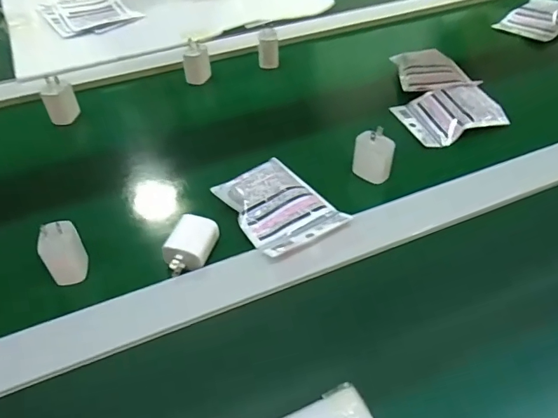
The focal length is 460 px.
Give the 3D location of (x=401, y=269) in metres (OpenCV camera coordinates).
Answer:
(0.184, 0.090, 0.694)

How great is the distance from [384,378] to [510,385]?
0.164 metres

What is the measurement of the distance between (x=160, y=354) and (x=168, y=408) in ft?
0.215

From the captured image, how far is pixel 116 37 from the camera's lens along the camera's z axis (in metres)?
0.774

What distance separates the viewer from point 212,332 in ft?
2.109

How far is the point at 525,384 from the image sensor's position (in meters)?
0.602

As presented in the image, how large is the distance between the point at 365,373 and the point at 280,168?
0.346 metres

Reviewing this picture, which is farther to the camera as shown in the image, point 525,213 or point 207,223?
point 525,213

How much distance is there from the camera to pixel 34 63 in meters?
0.716

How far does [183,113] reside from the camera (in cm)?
73.9

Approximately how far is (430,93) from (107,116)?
467mm

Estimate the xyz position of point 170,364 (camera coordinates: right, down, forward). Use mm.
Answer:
(-139, 199, 591)

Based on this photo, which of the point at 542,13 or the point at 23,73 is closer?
the point at 23,73

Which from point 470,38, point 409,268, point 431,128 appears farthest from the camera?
point 470,38

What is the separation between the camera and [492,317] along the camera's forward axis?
0.640 m

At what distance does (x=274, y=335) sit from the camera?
0.685 m

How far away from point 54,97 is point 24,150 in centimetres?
34.8

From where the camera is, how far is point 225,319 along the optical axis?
0.659m

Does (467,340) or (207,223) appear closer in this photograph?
(207,223)

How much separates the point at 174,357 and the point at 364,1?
0.878m

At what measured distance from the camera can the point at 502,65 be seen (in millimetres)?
1471

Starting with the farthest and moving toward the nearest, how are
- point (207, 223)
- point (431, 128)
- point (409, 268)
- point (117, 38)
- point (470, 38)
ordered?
point (470, 38), point (117, 38), point (409, 268), point (431, 128), point (207, 223)

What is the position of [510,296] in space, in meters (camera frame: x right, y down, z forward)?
(0.316, 0.121, 0.631)
